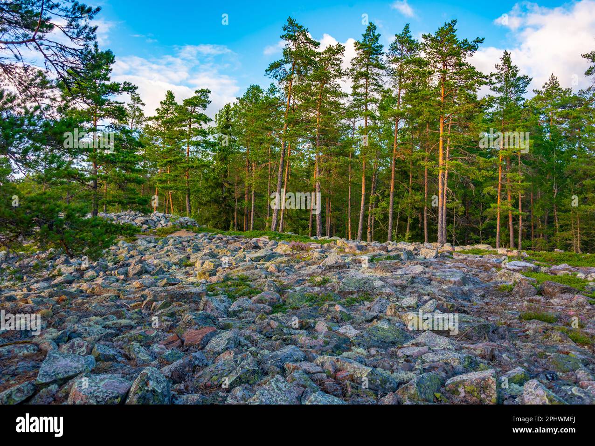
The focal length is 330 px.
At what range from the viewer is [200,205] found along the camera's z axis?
39.2 m

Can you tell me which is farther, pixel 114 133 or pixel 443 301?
pixel 114 133

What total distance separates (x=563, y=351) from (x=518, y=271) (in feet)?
21.9

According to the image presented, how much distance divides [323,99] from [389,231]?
12342mm

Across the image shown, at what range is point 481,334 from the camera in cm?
547

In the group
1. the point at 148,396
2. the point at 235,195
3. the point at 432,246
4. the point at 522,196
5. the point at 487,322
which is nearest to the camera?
the point at 148,396

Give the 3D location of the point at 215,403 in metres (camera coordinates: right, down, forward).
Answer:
(-0.85, 1.86, 3.36)

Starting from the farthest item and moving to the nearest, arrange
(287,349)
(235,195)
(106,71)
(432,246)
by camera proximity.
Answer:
(235,195), (432,246), (106,71), (287,349)

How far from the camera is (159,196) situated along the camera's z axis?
50838 mm

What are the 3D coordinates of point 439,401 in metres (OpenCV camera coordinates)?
(1.50, 1.88, 3.45)

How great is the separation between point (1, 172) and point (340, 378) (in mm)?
5968

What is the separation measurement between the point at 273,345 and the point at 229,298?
109 inches

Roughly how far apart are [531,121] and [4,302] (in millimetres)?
39977

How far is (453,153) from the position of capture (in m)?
31.1

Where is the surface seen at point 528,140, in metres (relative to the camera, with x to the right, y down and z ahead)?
(19.12, -6.89, 27.12)

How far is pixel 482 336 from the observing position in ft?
17.9

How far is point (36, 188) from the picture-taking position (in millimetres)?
5633

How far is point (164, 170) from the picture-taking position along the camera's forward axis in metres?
39.8

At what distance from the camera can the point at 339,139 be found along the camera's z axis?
2843 cm

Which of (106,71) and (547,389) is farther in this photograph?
(106,71)

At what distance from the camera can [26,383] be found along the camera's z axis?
338 cm

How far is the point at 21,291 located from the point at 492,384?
10.6 m

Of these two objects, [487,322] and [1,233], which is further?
[487,322]
